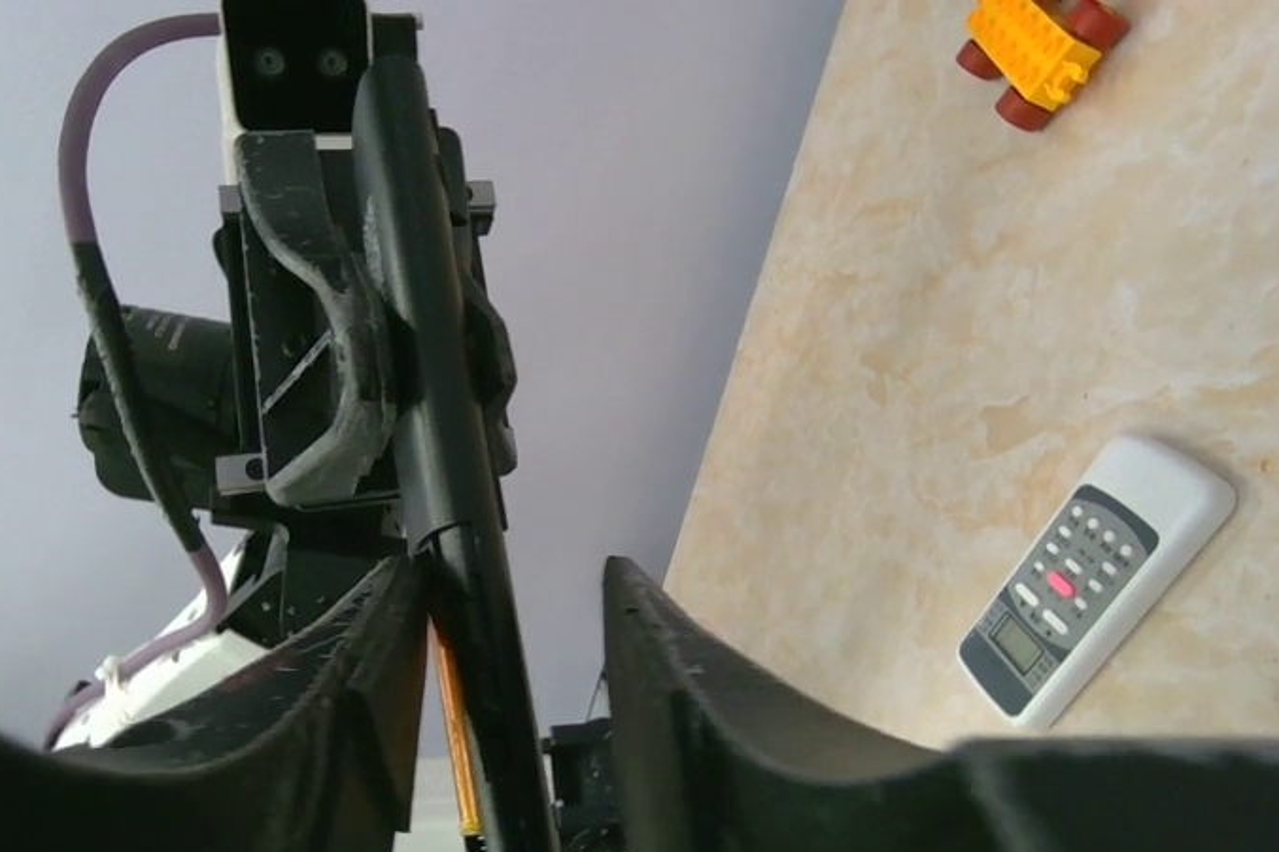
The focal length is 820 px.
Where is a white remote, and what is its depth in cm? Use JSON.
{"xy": [1147, 509], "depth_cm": 32.3}
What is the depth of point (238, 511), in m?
0.303
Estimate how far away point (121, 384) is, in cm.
25.3
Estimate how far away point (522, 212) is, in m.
0.727
